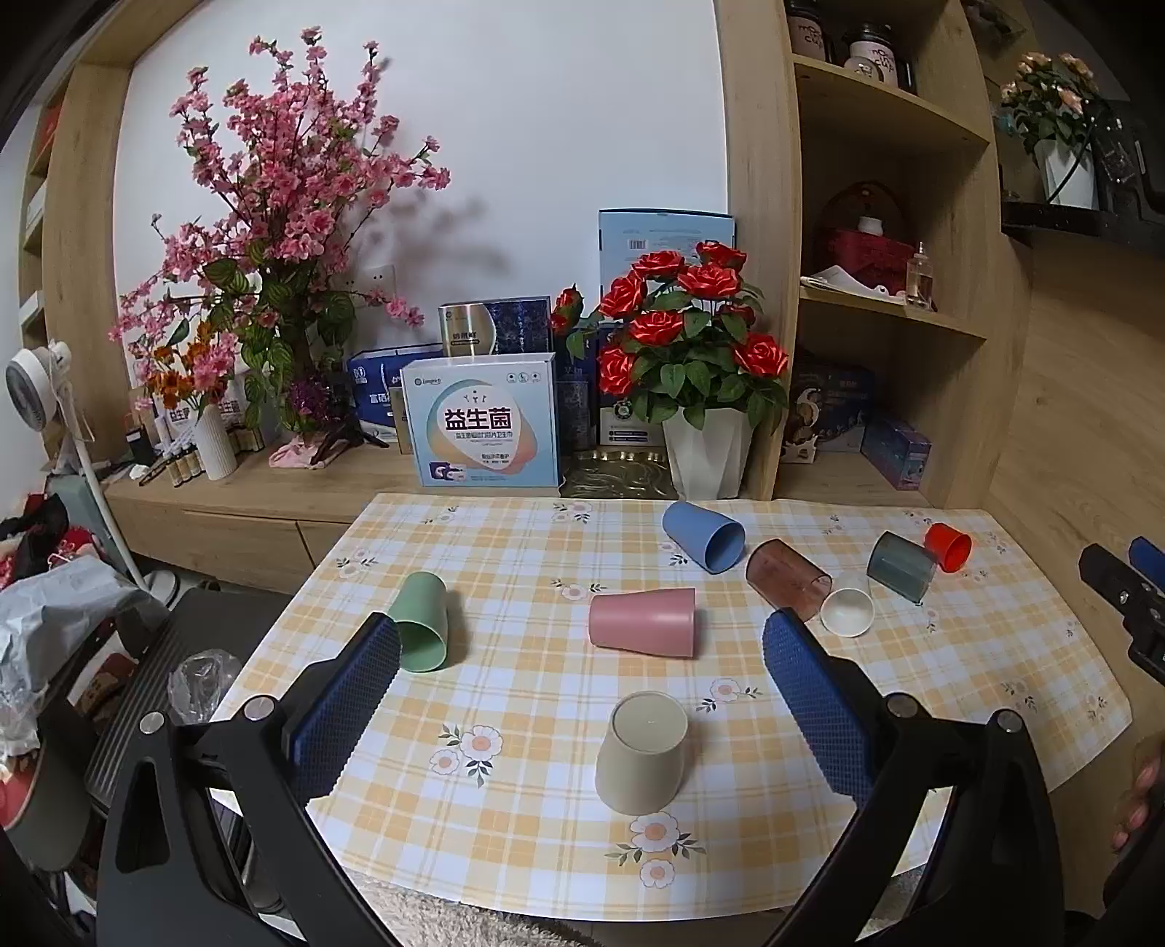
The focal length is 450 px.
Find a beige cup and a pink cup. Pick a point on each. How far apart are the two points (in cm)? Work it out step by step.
Beige cup: at (641, 754), depth: about 24.4 cm
Pink cup: at (649, 623), depth: about 41.3 cm
Gap across the image: about 4.6 cm
Depth gap = 41.3 - 24.4 = 16.9 cm
Total distance = sqrt(gap across the image^2 + depth gap^2) = sqrt(4.6^2 + 16.9^2) = 17.5 cm
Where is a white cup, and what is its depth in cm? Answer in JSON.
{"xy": [847, 610], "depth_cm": 43.6}
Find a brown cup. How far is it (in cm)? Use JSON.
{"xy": [786, 580], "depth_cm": 45.8}
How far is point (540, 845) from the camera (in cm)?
26.2
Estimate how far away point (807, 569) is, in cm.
45.2
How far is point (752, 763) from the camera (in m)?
0.317
